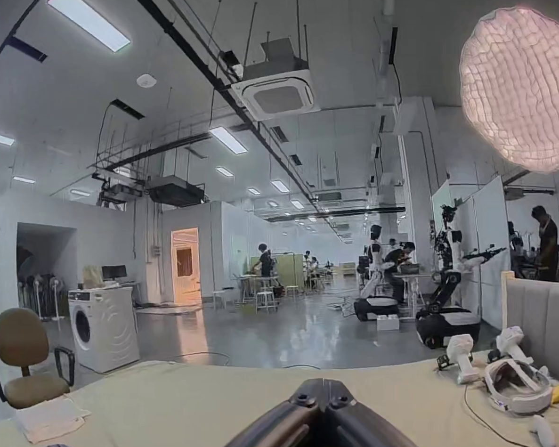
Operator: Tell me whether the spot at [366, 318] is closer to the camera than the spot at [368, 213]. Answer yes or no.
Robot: yes
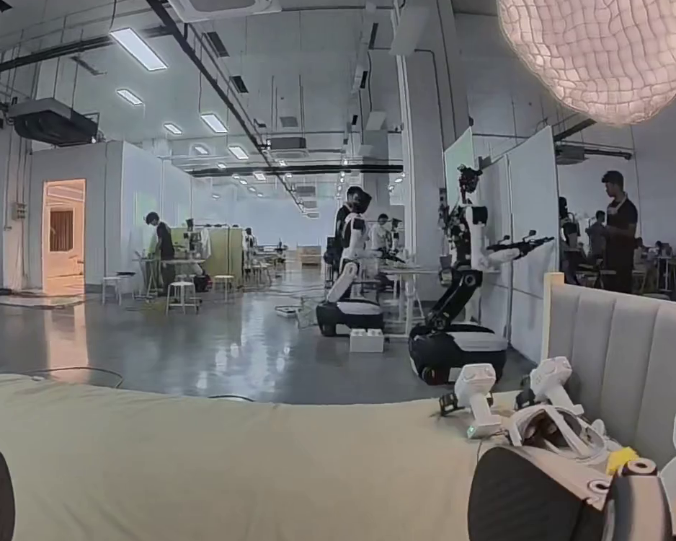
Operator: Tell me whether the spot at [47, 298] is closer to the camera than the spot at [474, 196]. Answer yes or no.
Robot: no
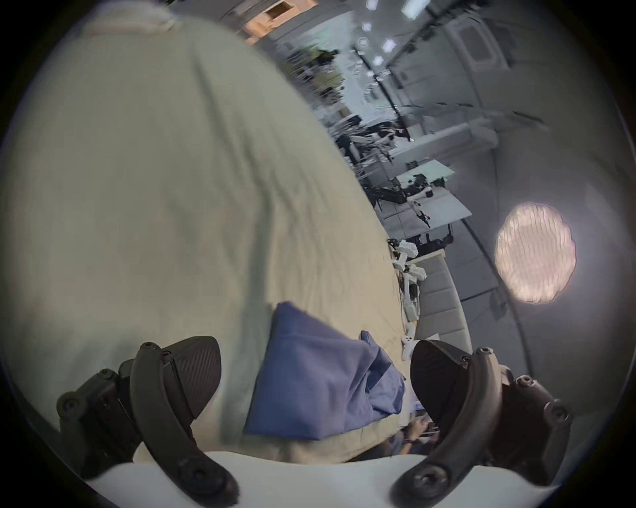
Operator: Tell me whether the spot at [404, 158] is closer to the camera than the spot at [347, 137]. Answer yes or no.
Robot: no
